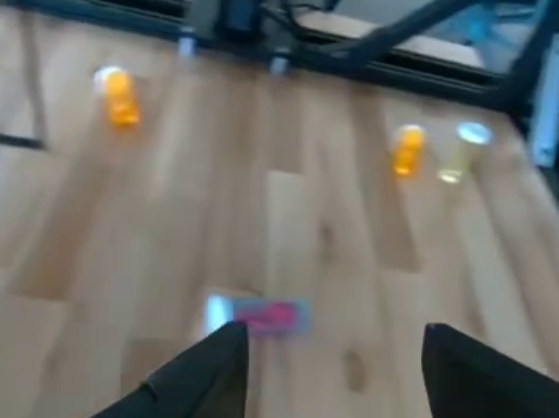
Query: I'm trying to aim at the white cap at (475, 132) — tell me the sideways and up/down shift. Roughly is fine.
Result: The offset is 161 mm to the right and 3 mm up.
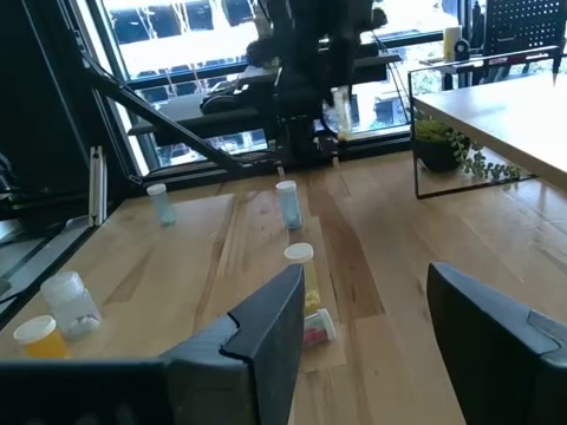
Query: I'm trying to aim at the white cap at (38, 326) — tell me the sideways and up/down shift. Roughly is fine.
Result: The offset is 250 mm to the left and 136 mm down.
